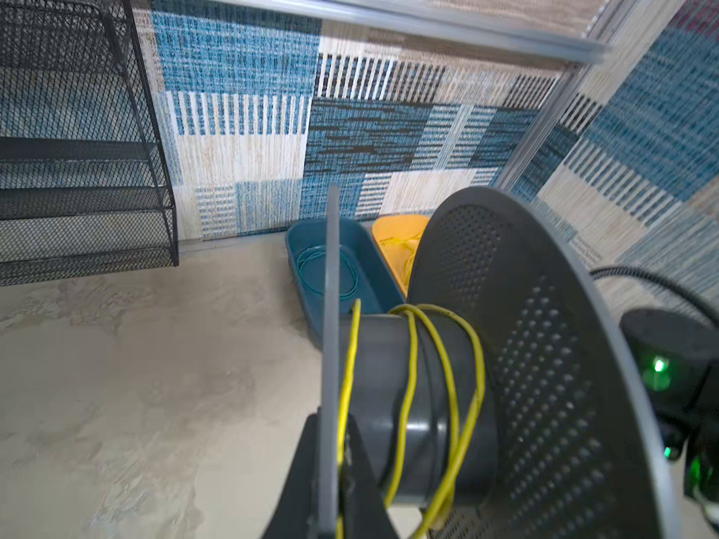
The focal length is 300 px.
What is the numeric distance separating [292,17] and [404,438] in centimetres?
48.0

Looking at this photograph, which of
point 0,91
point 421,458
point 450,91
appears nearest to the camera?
point 421,458

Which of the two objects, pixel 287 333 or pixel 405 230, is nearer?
pixel 287 333

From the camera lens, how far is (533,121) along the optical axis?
74.2 centimetres

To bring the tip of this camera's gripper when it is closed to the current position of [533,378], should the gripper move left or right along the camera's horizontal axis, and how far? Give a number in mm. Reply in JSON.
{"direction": "right", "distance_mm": 62}

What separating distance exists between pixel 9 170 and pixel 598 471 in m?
0.62

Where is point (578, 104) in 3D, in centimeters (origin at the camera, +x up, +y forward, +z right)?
(33.1, 68.0, 46.5)

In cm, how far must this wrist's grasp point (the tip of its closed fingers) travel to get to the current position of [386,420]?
2.5

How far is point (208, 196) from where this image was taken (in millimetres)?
522

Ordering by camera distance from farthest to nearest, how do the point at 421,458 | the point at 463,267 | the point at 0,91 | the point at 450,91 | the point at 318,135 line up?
1. the point at 450,91
2. the point at 318,135
3. the point at 0,91
4. the point at 463,267
5. the point at 421,458

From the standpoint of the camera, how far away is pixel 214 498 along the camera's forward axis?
340 millimetres

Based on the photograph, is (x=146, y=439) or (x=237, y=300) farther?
(x=237, y=300)

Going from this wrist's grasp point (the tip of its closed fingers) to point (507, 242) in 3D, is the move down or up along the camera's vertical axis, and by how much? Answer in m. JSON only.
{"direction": "up", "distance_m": 0.057}

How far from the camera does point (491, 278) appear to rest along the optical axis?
0.12 m

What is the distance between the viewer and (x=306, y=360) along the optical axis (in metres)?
0.47

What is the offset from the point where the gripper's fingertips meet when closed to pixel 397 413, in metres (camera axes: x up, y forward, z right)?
(-0.001, 0.018, 0.022)

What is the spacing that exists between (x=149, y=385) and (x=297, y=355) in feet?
0.66

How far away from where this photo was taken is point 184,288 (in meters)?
0.49

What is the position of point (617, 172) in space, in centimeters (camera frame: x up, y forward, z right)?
(18.3, 64.5, 51.0)

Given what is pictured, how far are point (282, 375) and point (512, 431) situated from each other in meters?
0.39

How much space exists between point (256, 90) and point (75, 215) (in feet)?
1.08

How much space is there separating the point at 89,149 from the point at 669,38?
37.13 inches

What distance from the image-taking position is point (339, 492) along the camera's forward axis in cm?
6.8

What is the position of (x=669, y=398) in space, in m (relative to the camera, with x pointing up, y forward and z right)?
(-0.094, 0.264, 0.242)

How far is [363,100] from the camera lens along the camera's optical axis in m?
0.53

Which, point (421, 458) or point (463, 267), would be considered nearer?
point (421, 458)

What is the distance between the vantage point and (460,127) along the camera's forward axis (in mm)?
669
